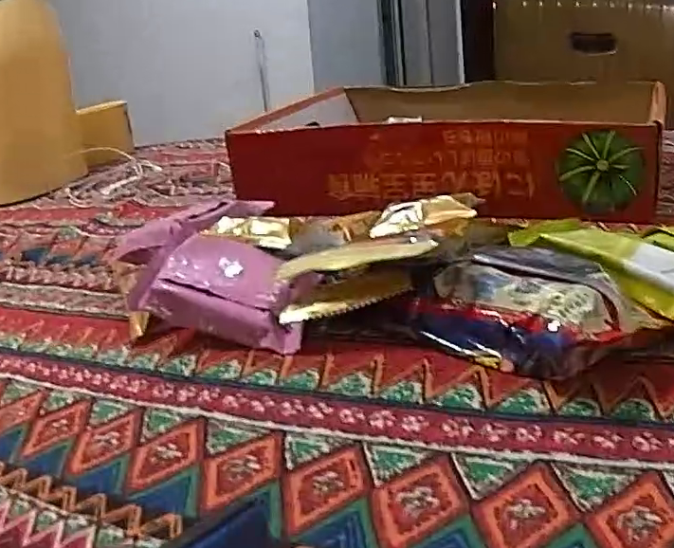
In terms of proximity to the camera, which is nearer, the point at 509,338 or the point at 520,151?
the point at 509,338

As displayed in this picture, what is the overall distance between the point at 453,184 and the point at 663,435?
11.32 inches

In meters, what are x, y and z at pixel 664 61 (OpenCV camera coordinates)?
(0.595, -0.418, 1.189)

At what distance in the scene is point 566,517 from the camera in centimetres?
20.6

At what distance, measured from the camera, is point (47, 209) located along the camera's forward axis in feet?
2.464

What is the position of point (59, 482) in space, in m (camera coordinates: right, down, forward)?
(-0.119, 0.081, 0.269)

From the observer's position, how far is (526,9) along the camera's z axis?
130.5 cm

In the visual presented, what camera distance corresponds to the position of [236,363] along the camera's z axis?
0.340 meters

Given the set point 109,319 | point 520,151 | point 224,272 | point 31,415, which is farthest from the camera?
point 520,151

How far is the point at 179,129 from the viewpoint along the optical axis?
3.427m

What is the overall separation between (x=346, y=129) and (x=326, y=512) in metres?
0.335

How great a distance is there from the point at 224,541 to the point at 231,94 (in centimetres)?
328.1

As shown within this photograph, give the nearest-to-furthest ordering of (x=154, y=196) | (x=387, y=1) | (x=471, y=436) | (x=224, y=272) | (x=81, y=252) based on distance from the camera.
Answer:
(x=471, y=436) < (x=224, y=272) < (x=81, y=252) < (x=154, y=196) < (x=387, y=1)

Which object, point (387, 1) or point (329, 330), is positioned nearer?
point (329, 330)

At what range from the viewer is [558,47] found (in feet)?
4.206

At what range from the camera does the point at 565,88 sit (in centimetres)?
64.2

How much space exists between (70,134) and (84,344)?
1.794ft

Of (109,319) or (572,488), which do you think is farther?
(109,319)

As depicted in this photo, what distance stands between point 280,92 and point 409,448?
302.4cm

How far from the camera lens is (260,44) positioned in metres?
3.082

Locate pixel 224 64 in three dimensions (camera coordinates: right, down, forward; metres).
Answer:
(-0.557, -0.971, 3.192)

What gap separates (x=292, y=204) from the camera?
1.817ft

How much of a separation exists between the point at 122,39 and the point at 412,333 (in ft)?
11.425
